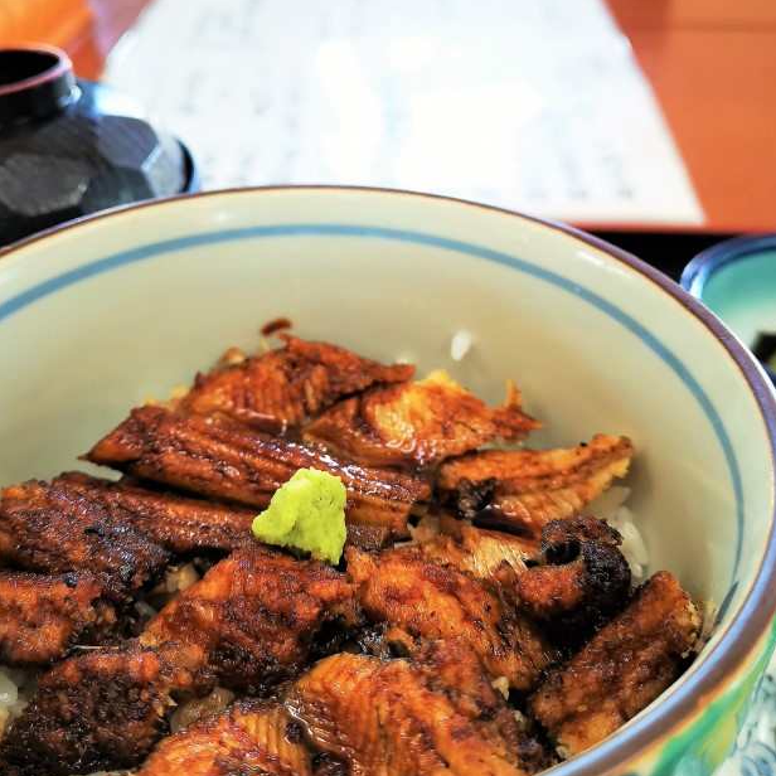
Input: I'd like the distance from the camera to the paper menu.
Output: 87.0 centimeters.
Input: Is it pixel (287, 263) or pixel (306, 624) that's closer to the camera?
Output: Pixel (306, 624).
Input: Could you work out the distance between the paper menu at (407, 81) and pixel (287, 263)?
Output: 35.5 centimeters.
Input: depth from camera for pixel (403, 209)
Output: 52.9 centimeters.
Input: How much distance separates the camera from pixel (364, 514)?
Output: 49.2 centimeters.
